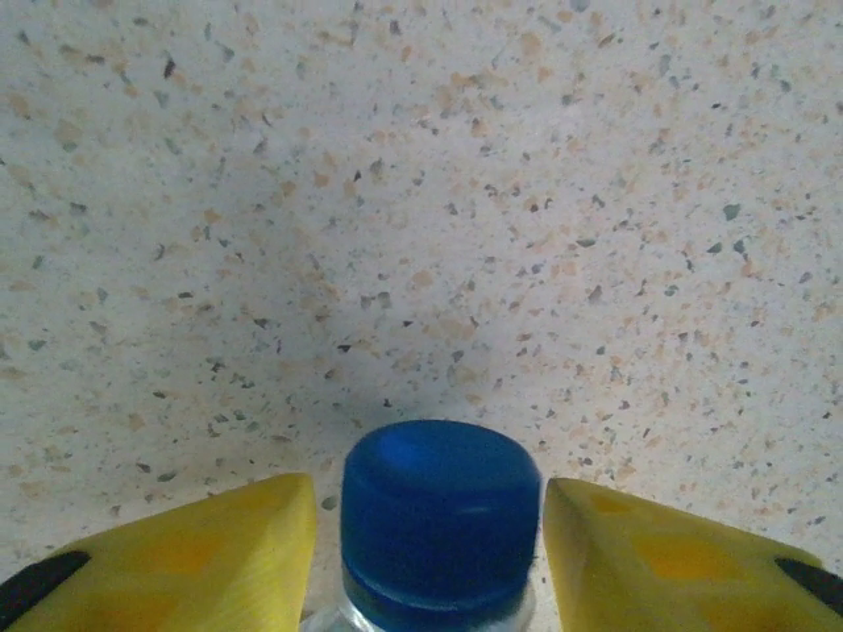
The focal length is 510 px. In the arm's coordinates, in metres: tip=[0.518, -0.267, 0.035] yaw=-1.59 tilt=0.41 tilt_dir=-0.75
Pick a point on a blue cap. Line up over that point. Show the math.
Blue cap: pixel (440, 494)
Where the gripper would land: (428, 503)
Gap right in the picture ~ -0.001 m
Gap up in the picture ~ 0.007 m
Picture right, in the arm's axes = (cos(yaw), sin(yaw)) = (cos(-1.59), sin(-1.59)) = (-0.019, -1.000)
Picture up, in the arm's axes = (-sin(yaw), cos(yaw)) = (1.000, -0.019)
Move = gap right * picture right + gap up * picture up = -0.001 * (-0.019, -1.000) + 0.007 * (1.000, -0.019) = (0.007, 0.001) m
New position = tip + move = (0.518, -0.267) + (0.007, 0.001) = (0.525, -0.266) m
Length of the move = sqrt(0.007**2 + 0.001**2) = 0.007 m
Lined up already (within 0.02 m)? 0.007 < 0.02, so yes
